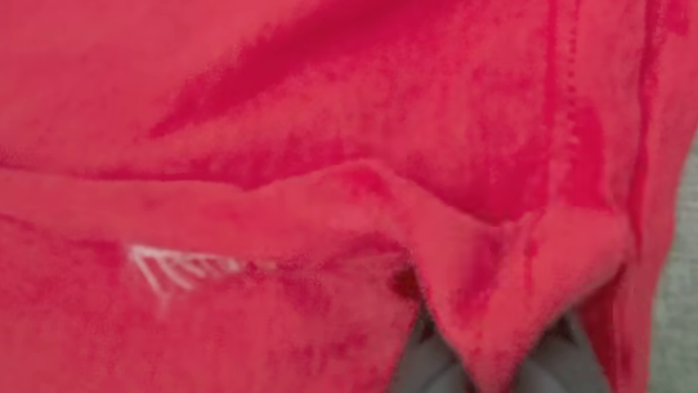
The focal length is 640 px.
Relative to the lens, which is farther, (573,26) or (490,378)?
(573,26)

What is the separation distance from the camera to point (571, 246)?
0.281 feet

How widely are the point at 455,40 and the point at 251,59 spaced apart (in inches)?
1.45

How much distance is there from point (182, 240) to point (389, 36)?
0.051 m

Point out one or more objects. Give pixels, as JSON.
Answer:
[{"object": "hem", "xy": [522, 268]}]

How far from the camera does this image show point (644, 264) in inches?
3.61

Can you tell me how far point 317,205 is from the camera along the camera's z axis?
10.9 cm

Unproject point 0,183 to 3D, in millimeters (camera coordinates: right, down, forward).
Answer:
(-64, -2, 134)

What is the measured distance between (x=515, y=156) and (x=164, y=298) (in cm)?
6.5

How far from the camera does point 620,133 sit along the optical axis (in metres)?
0.097

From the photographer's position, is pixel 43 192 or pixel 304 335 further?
pixel 43 192

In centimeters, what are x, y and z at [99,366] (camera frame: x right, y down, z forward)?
(-4.1, 2.9, 11.7)

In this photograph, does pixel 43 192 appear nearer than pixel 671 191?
No

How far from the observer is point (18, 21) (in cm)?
14.4

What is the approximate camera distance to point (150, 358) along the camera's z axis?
11.4cm

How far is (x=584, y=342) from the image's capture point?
0.076 meters

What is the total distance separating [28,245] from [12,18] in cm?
4.8

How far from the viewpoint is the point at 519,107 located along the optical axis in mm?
106
